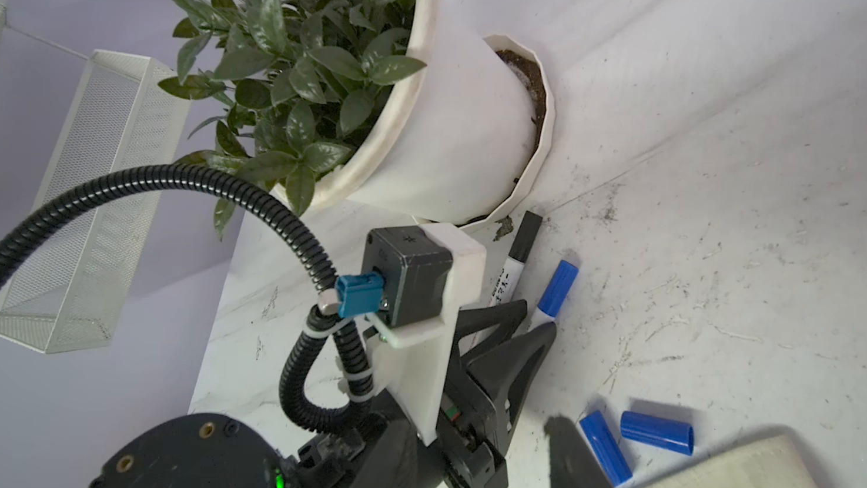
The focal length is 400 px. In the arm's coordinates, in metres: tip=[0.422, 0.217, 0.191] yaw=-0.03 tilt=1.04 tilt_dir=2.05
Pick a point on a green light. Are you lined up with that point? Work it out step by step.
Green light: at (278, 480)
Going straight down, the gripper lands at: (666, 407)
Gap right in the image ≈ -0.074 m
Gap up in the image ≈ -0.015 m
Image right, in the arm's axes = (cos(yaw), sin(yaw)) = (cos(-0.03), sin(-0.03)) = (1.000, -0.030)
Image up, in the arm's axes = (-sin(yaw), cos(yaw)) = (0.030, 1.000)
Move = gap right × image right + gap up × image up = -0.074 × (1.000, -0.030) + (-0.015) × (0.030, 1.000) = (-0.074, -0.013) m
Target = tip + move = (0.422, 0.217) + (-0.074, -0.013) = (0.348, 0.204) m
Distance to move = √((-0.074)² + (-0.013)²) = 0.075 m
Lined up (within 0.02 m)? 0.075 ≥ 0.02, so no
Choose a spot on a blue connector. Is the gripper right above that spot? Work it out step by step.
Blue connector: at (360, 293)
Going straight down, the gripper lands at: (666, 407)
Gap right in the image ≈ -0.057 m
Gap up in the image ≈ 0.041 m
Image right, in the arm's axes = (cos(yaw), sin(yaw)) = (cos(-0.03), sin(-0.03)) = (1.000, -0.030)
Image up, in the arm's axes = (-sin(yaw), cos(yaw)) = (0.030, 1.000)
Move = gap right × image right + gap up × image up = -0.057 × (1.000, -0.030) + 0.041 × (0.030, 1.000) = (-0.056, 0.043) m
Target = tip + move = (0.422, 0.217) + (-0.056, 0.043) = (0.366, 0.260) m
Distance to move = √((-0.056)² + 0.043²) = 0.071 m
Lined up (within 0.02 m)? 0.071 ≥ 0.02, so no
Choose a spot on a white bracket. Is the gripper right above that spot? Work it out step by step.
White bracket: at (449, 335)
Going straight down, the gripper lands at: (666, 407)
Gap right in the image ≈ -0.052 m
Gap up in the image ≈ 0.030 m
Image right, in the arm's axes = (cos(yaw), sin(yaw)) = (cos(-0.03), sin(-0.03)) = (1.000, -0.030)
Image up, in the arm's axes = (-sin(yaw), cos(yaw)) = (0.030, 1.000)
Move = gap right × image right + gap up × image up = -0.052 × (1.000, -0.030) + 0.030 × (0.030, 1.000) = (-0.051, 0.032) m
Target = tip + move = (0.422, 0.217) + (-0.051, 0.032) = (0.371, 0.249) m
Distance to move = √((-0.051)² + 0.032²) = 0.060 m
Lined up (within 0.02 m)? 0.060 ≥ 0.02, so no
